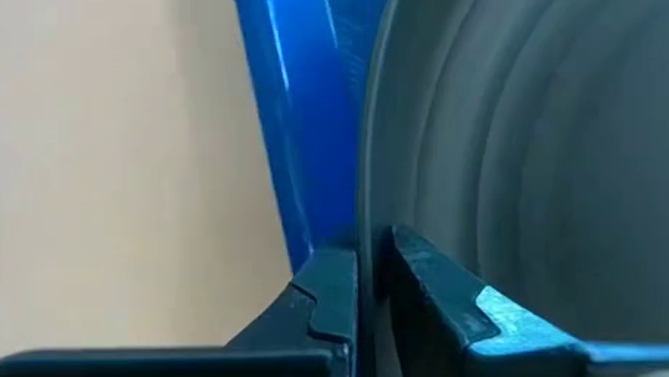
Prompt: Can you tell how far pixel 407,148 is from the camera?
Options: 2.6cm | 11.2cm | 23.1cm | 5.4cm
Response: 11.2cm

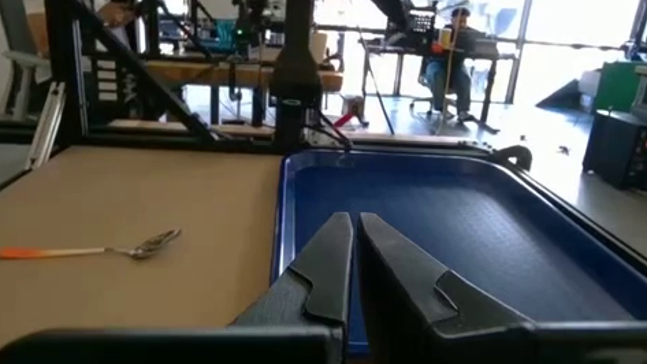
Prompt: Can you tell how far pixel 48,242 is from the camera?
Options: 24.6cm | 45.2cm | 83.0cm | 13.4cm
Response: 45.2cm

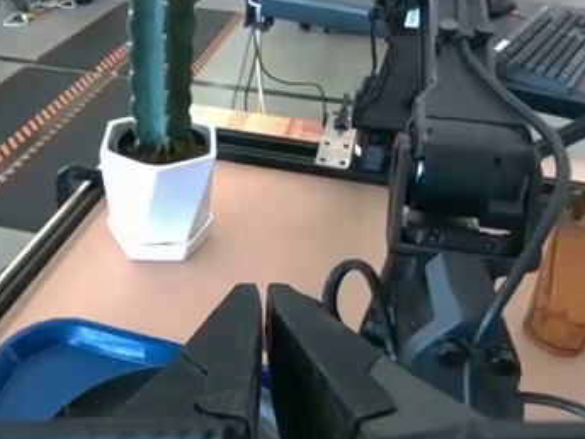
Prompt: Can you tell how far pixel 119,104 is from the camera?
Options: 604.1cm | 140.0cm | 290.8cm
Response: 290.8cm

